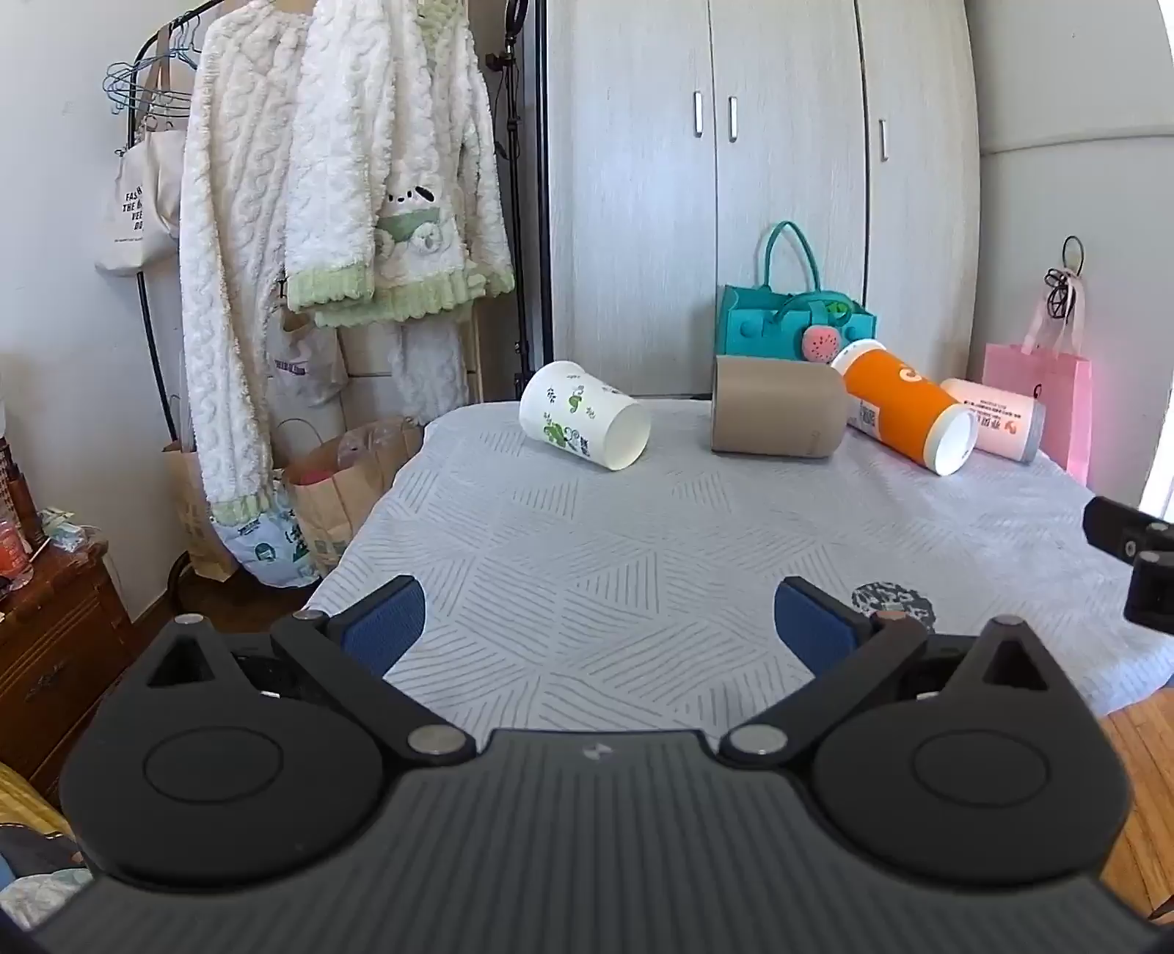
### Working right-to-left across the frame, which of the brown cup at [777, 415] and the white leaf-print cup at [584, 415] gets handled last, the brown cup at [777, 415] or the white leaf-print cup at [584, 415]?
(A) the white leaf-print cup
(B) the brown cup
(A)

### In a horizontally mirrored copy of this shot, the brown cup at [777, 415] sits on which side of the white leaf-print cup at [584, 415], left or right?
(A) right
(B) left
(B)

